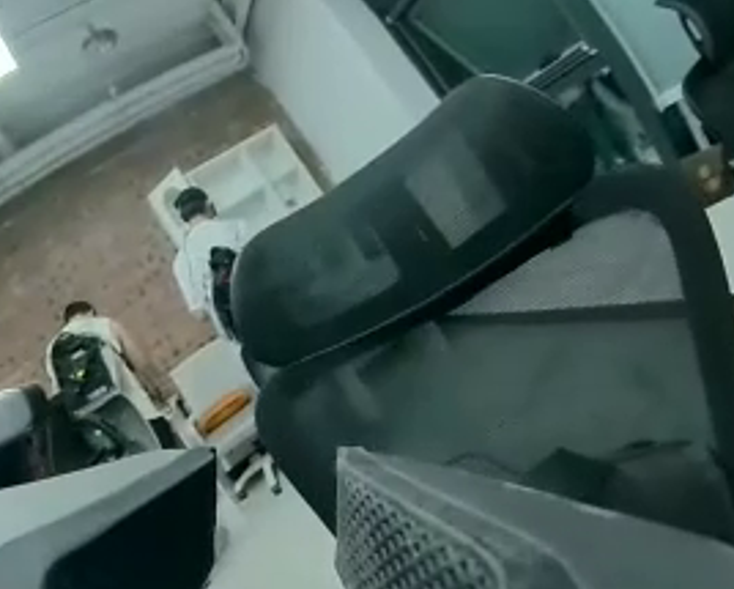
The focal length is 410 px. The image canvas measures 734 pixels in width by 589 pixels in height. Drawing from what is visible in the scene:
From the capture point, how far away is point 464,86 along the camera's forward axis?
14.38 inches

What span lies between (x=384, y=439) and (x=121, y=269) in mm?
2648

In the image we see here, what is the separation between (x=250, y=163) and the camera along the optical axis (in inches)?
103.34

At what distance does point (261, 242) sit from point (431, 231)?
0.171m

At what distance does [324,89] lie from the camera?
246.6 centimetres

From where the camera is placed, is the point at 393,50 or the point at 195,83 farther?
the point at 195,83

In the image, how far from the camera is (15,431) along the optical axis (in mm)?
153

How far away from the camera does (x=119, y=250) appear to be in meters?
2.466

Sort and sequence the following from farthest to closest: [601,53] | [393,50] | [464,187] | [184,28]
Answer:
[184,28]
[393,50]
[601,53]
[464,187]

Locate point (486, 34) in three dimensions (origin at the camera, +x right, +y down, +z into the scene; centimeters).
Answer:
(66.2, -129.8, 191.5)

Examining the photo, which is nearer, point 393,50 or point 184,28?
point 393,50

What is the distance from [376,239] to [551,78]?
1829 millimetres

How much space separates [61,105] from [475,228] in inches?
120.88

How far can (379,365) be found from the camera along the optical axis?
44.0 cm

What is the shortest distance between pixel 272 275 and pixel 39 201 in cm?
287.0

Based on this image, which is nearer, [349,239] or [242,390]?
[349,239]

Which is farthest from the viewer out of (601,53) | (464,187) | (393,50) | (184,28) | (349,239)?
(184,28)

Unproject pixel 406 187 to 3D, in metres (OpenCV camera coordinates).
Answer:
(0.040, -0.100, 0.392)

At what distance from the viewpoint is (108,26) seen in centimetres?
186.7

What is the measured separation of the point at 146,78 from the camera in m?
2.510

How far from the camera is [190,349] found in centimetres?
264.1

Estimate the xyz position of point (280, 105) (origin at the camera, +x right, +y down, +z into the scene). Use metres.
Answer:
(-0.633, -1.476, 2.982)

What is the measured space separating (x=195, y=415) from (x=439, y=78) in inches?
96.11
